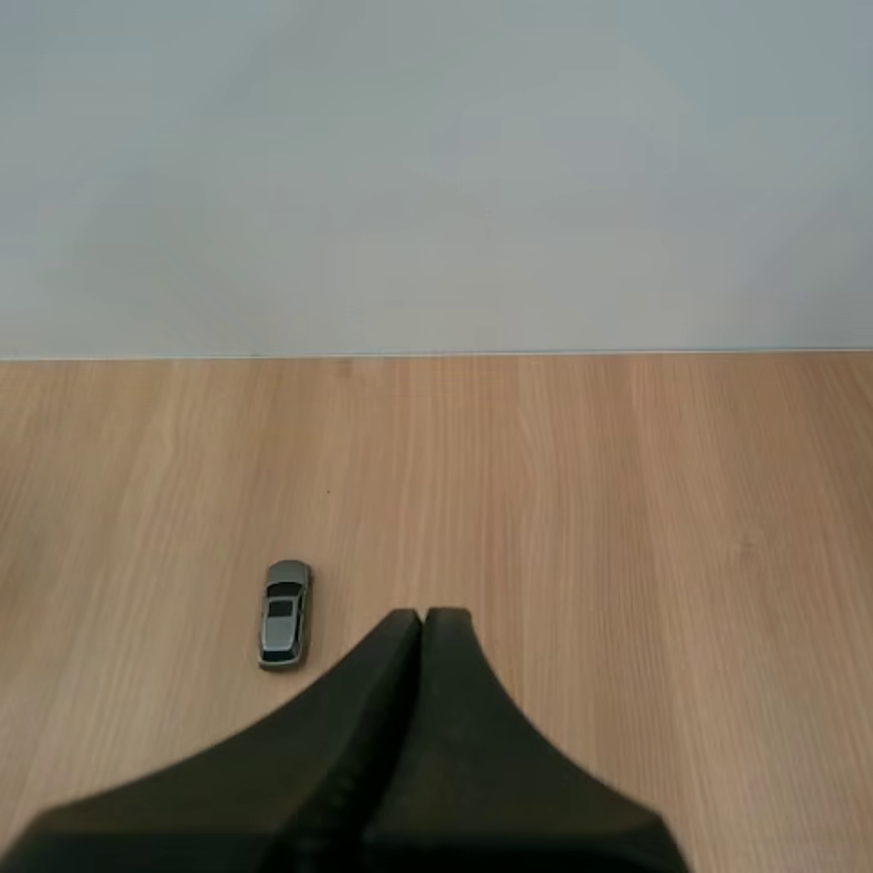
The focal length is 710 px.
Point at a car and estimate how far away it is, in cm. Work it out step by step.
Pixel: (290, 577)
Opposite edges: (282, 667), (288, 560)
Size in the image = sqrt((288 - 282)^2 + (667 - 560)^2) = 107 px
Physical size ≈ 6.4 cm
Distance from the camera = focal length * physical size / size in the image = 710 * 6.4 / 107 = 42.5 cm
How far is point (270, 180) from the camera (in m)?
0.407
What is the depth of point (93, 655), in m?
0.412
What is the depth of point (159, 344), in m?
0.527
